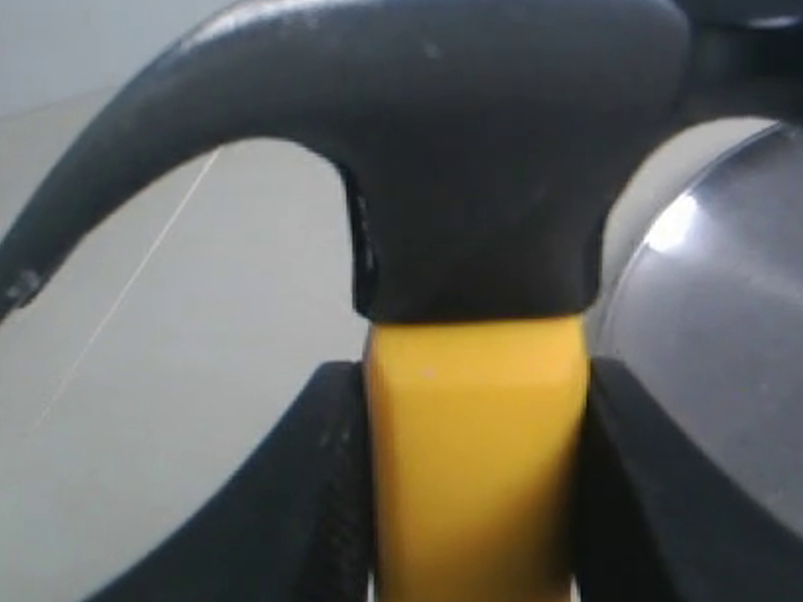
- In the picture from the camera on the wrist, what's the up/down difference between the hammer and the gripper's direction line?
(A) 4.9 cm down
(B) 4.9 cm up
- B
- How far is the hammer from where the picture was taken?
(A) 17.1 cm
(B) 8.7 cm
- B
